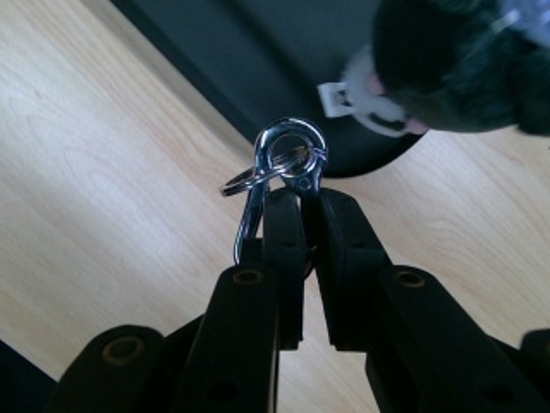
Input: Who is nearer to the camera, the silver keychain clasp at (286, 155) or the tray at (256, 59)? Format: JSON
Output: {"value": "silver keychain clasp"}
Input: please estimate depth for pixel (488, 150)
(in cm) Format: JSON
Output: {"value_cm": 27.4}
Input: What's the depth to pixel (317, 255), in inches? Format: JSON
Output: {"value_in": 3.8}
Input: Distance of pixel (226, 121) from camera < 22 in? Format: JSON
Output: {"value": true}
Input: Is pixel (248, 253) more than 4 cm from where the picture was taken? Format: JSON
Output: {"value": true}
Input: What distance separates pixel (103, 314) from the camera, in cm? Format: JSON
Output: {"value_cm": 27.3}
